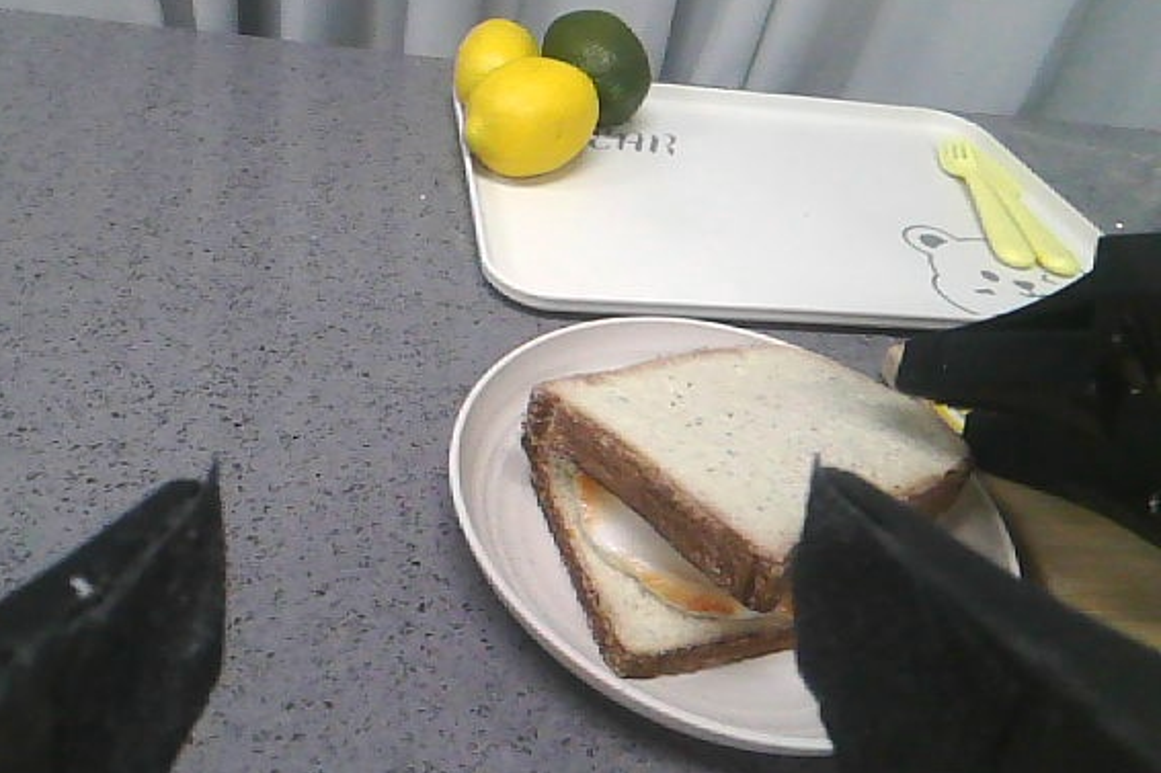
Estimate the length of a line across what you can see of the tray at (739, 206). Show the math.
Actual size: about 37.4 cm
Opposite edges: (470, 191), (1089, 221)
Size in the image = sqrt((1089 - 470)^2 + (221 - 191)^2) = 620 px
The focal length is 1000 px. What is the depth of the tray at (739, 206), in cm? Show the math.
Depth = focal length * actual size / size in the image = 1000 * 37.4 / 620 = 60.3 cm
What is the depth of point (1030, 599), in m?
0.079
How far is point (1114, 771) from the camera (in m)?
0.065
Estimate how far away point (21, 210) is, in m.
0.476
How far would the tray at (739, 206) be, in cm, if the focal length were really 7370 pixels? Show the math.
Depth = focal length * actual size / size in the image = 7370 * 37.4 / 620 = 444.6 cm
